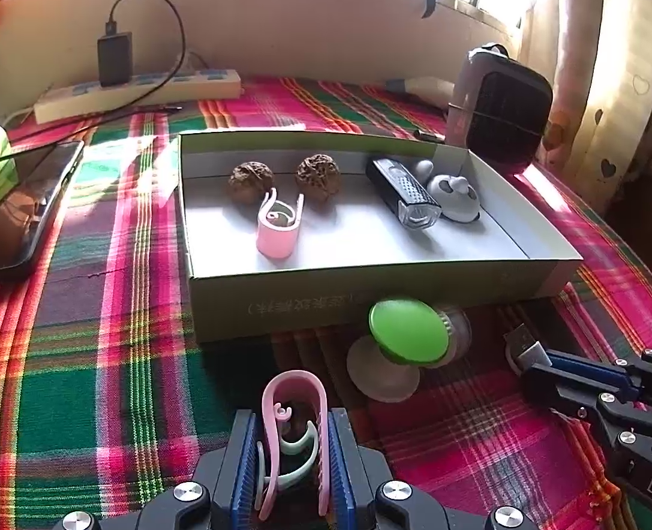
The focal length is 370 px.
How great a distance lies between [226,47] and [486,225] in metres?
0.445

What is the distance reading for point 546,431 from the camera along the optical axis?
0.472ft

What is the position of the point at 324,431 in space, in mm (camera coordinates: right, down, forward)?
(0, 50, 103)

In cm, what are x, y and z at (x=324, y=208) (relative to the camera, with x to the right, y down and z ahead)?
(-0.1, -3.6, 23.8)

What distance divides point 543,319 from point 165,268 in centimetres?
22.6

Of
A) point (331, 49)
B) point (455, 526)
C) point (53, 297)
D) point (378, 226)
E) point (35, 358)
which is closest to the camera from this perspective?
point (455, 526)

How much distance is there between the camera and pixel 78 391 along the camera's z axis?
0.115 meters

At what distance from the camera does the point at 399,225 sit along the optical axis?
0.791 ft

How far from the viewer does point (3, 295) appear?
5.46 inches

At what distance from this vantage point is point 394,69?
1.900ft

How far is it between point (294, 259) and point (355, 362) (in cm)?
6.8

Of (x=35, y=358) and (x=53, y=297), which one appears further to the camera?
(x=53, y=297)

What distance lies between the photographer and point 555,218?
0.345 meters

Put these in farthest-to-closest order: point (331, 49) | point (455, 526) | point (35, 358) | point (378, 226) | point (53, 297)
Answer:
1. point (331, 49)
2. point (378, 226)
3. point (53, 297)
4. point (35, 358)
5. point (455, 526)

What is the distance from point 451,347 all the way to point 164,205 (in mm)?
183

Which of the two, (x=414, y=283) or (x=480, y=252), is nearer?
(x=414, y=283)

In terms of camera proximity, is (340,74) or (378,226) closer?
(378,226)

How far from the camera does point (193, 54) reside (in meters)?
0.457

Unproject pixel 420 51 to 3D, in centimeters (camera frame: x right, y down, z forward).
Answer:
(17.2, -38.5, 56.7)

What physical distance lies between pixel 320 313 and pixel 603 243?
0.386 m

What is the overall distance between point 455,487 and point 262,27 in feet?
1.925

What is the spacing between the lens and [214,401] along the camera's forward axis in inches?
5.01

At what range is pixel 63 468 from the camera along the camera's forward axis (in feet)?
0.299
